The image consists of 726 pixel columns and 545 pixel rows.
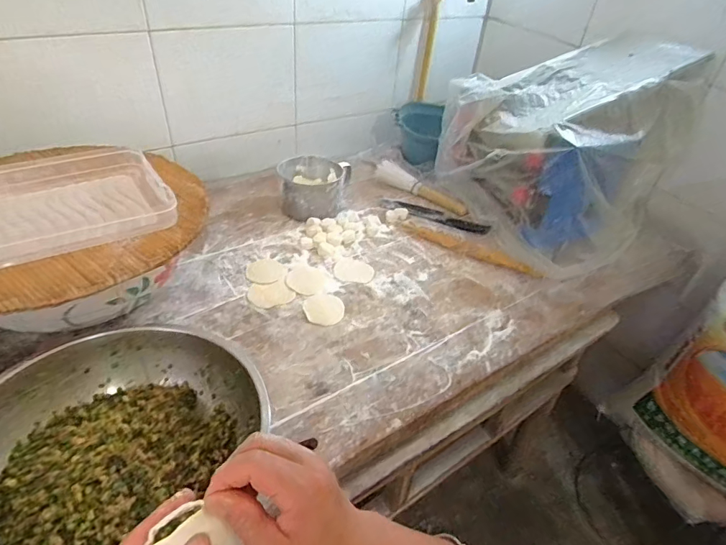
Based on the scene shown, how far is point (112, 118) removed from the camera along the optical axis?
979 millimetres

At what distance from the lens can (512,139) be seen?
880mm

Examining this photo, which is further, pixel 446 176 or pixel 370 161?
pixel 370 161

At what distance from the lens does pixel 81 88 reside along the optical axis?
91.7cm

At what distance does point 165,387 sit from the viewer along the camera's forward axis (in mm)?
571

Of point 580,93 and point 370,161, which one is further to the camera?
point 370,161

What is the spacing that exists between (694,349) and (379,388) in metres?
0.708

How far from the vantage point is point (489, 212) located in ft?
3.218

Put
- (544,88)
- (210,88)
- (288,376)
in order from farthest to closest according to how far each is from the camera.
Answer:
(210,88) > (544,88) > (288,376)

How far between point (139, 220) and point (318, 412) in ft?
1.220

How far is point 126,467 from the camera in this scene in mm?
464

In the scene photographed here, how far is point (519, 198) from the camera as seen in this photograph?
0.897m

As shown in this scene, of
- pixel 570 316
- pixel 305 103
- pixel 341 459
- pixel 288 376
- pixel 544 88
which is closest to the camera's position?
pixel 341 459

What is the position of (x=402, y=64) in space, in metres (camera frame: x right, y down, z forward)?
(0.114, -0.593, 1.274)

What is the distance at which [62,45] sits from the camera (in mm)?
859

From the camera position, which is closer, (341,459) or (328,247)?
(341,459)

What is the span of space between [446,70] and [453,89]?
24.88 inches

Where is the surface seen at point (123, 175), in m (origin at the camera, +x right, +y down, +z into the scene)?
(-0.390, -0.157, 0.727)

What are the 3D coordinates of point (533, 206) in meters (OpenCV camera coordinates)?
(0.334, -0.129, 0.874)

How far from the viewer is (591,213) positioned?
2.742 feet

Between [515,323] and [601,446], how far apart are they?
2.661 ft

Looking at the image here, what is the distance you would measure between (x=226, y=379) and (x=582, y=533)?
109.3 centimetres

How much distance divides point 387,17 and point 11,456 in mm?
1189
